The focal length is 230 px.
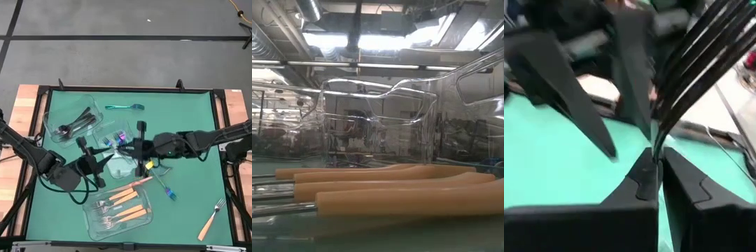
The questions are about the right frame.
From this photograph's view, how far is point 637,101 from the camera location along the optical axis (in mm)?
137

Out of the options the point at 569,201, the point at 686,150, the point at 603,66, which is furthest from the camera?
the point at 686,150

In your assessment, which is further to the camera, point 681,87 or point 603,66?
point 603,66

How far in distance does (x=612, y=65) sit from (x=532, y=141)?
358 mm

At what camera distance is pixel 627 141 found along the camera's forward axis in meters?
0.547

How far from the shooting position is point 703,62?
85 millimetres

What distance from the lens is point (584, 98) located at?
13.3 centimetres

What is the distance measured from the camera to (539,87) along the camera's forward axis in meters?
0.139

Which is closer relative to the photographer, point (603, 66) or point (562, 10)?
point (562, 10)

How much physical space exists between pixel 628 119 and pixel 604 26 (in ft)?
1.439

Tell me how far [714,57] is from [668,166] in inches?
1.72

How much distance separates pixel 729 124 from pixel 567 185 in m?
2.567

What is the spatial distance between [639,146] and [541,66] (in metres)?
0.436

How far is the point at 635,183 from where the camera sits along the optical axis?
72 millimetres

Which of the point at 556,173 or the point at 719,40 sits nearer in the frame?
the point at 719,40

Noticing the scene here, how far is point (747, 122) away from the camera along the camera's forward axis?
2.814m

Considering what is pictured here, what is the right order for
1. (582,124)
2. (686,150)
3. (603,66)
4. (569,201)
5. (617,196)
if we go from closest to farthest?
1. (617,196)
2. (582,124)
3. (603,66)
4. (569,201)
5. (686,150)

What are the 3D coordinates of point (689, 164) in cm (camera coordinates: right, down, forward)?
(2.3, 1.5, 8.5)

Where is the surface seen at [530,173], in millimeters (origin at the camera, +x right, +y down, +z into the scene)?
(-178, 86, 409)

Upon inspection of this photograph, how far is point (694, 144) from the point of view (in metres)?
0.621

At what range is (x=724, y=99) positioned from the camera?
3151 millimetres

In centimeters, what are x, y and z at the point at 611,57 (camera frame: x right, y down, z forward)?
(-1.3, -4.9, 16.5)

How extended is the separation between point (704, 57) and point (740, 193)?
54.1 centimetres
